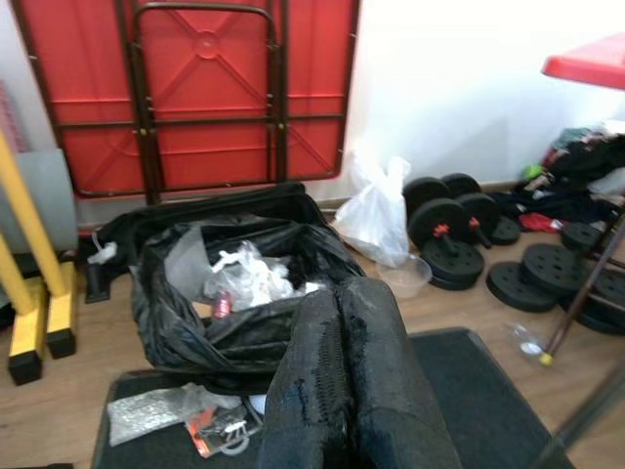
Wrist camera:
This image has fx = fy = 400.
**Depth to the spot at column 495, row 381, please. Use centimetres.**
Roughly 98.1 cm.

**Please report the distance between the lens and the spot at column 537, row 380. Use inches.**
Roughly 39.2 in.

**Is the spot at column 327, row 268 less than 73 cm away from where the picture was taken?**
No.

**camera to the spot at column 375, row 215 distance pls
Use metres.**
1.338 m from the camera.

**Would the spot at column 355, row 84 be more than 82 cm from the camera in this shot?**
Yes.

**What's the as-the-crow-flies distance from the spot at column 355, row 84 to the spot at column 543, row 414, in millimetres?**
Just about 1097 mm.

